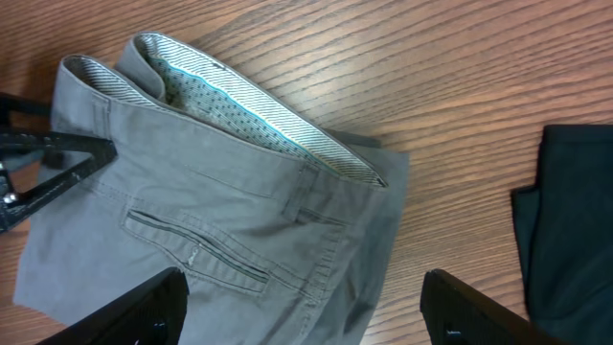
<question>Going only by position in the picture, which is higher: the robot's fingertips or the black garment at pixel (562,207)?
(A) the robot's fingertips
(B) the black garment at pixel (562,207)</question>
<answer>(B)</answer>
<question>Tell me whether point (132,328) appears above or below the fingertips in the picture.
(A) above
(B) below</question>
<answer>(B)</answer>
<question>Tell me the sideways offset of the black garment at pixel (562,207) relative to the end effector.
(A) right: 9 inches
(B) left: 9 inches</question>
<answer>(A)</answer>
